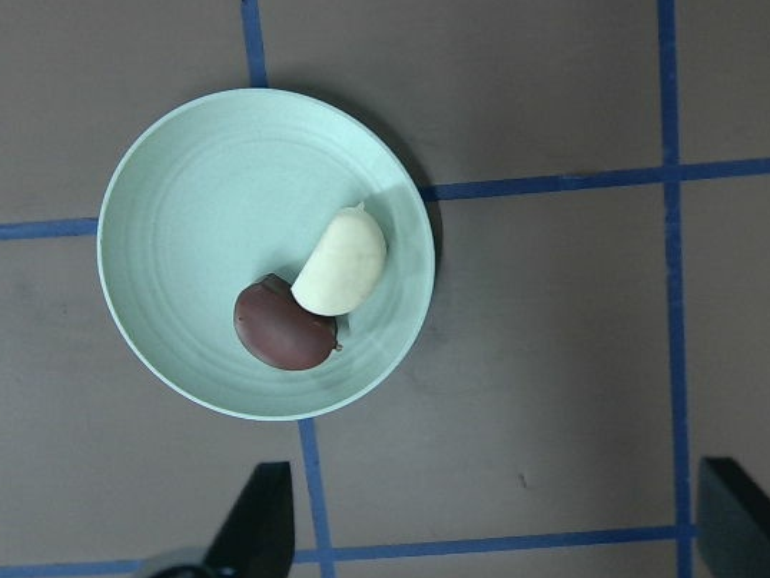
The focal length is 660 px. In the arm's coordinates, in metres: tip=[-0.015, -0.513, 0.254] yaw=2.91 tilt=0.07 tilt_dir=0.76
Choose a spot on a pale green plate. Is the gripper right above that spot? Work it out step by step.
Pale green plate: pixel (223, 196)
Going straight down, the gripper lands at: (473, 264)
Offset right in the image ≈ -0.154 m
Offset up in the image ≈ 0.043 m
Image right, in the arm's axes = (cos(yaw), sin(yaw)) = (cos(2.91), sin(2.91)) = (-0.973, 0.230)
Image up, in the arm's axes = (-sin(yaw), cos(yaw)) = (-0.230, -0.973)
Move = offset right · image right + offset up · image up = -0.154 · (-0.973, 0.230) + 0.043 · (-0.230, -0.973) = (0.140, -0.077) m
Target = tip + move = (-0.015, -0.513) + (0.140, -0.077) = (0.125, -0.590) m
Length of the move = √(0.140² + (-0.077)²) = 0.160 m
Lined up (within 0.02 m)? 0.160 ≥ 0.02, so no
